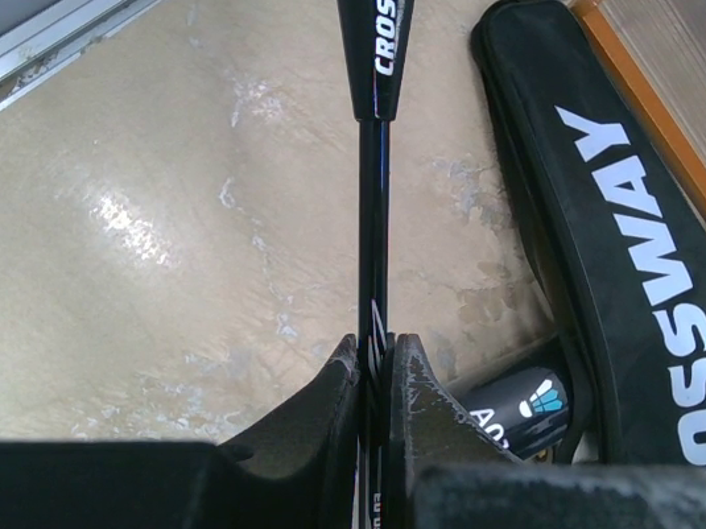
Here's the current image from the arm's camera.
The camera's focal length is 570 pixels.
Prompt: Is the spot at pixel <446, 267> set back farther from the camera than the spot at pixel <44, 125>?
Response: yes

Prompt: Give the depth of the spot at pixel <586, 168> relative to the camera. [cm] No need to be exact.
Response: Seen from the camera, the spot at pixel <586, 168> lies at a depth of 38 centimetres.

Prompt: How do the spot at pixel <445, 128> and the spot at pixel <231, 231> compare, which is closer to the camera?
Response: In the depth comparison of the spot at pixel <445, 128> and the spot at pixel <231, 231>, the closer one is the spot at pixel <231, 231>.

